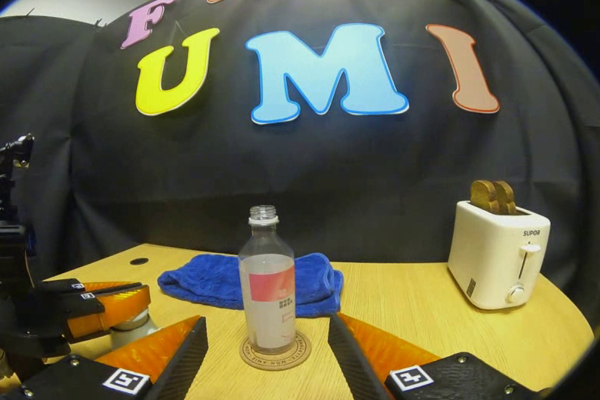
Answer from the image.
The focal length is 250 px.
For the longest reach from an image edge to the blue towel at pixel (x=204, y=281), should the arm enter from the left or right edge?
right

With the camera turning rightward, would whatever is at the centre of the current view leave the shot earlier or later than the blue towel at pixel (x=204, y=281)?
later

